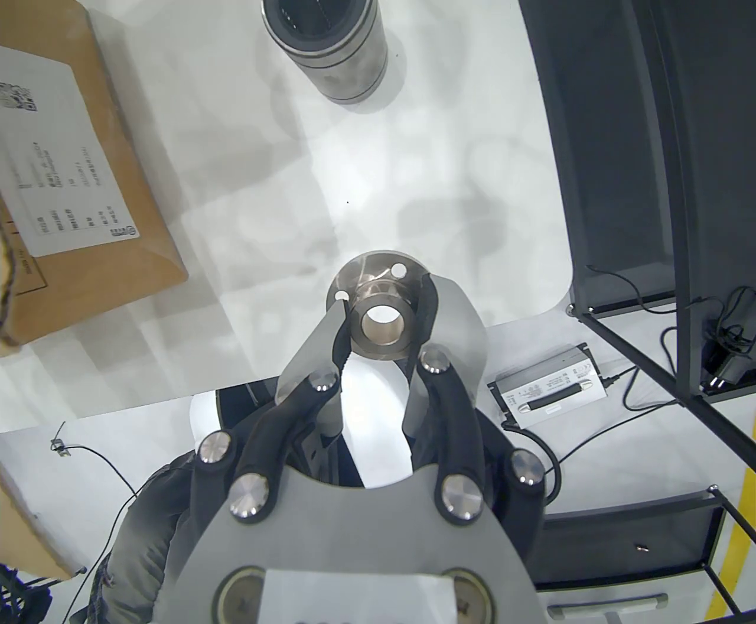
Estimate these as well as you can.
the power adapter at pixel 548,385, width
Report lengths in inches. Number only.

5.7

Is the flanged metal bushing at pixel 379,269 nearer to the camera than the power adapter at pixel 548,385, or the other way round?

flanged metal bushing

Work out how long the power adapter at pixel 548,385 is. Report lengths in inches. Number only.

10.2

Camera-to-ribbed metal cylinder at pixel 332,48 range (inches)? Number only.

4.6

